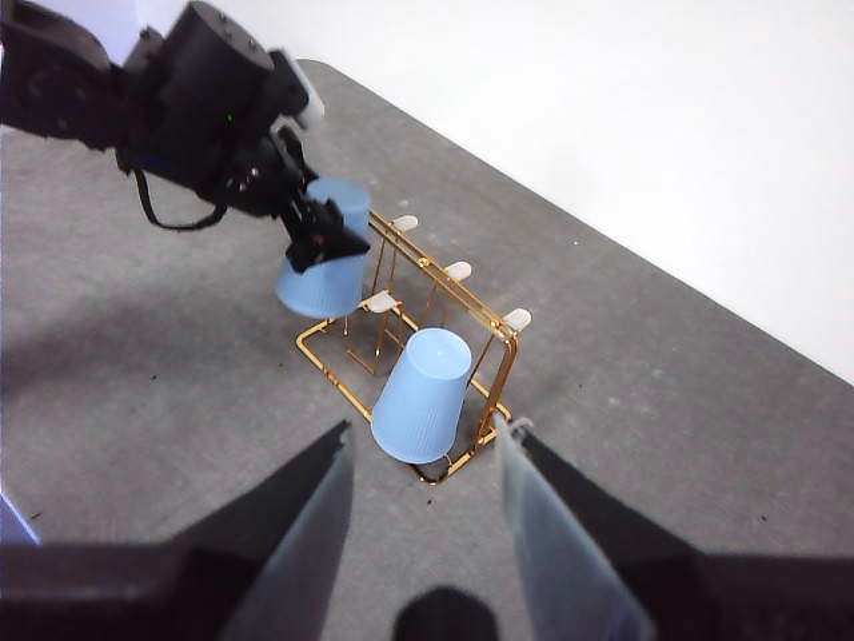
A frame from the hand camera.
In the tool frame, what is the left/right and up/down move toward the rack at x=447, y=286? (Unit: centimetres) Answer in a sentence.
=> The sideways and vertical offset from the gripper's axis to the rack at x=447, y=286 is 0.9 centimetres right and 9.2 centimetres down.
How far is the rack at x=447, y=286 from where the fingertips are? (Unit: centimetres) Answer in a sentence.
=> From the fingertips, the distance to the rack at x=447, y=286 comes to 40.6 centimetres.
